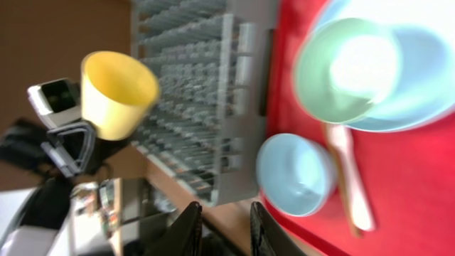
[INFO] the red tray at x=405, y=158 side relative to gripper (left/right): Right.
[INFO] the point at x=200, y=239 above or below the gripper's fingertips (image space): Below.
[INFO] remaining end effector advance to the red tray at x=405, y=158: 5.9 inches.
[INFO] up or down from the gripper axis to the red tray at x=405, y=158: Down.
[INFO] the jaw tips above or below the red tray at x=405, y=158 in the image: Below.
